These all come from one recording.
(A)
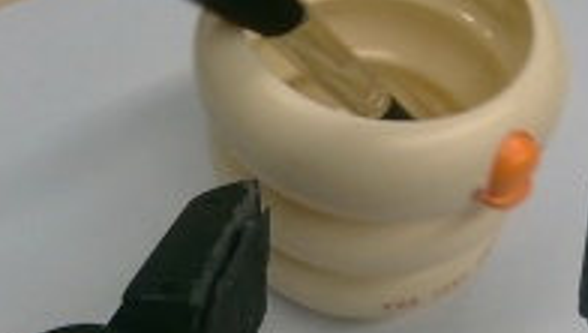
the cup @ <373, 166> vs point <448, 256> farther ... point <448, 256>
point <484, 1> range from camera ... 0.195 meters
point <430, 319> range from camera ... 0.226 meters
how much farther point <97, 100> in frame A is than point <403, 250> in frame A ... 0.104 meters
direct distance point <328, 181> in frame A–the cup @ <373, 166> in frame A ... 0.012 meters
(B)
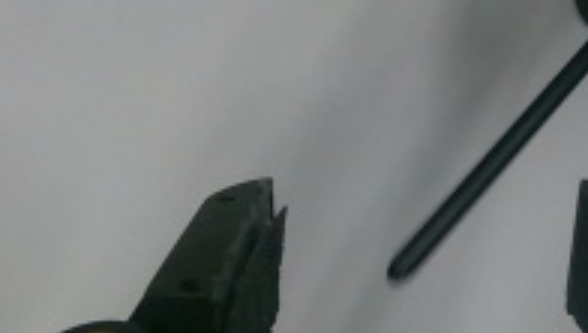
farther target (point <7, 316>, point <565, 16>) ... point <565, 16>
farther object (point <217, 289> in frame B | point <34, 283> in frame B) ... point <34, 283> in frame B
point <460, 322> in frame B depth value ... 0.210 meters
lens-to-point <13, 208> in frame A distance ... 0.254 meters
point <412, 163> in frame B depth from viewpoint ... 0.244 meters
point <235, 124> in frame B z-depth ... 0.263 meters
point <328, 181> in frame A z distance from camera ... 0.156 meters
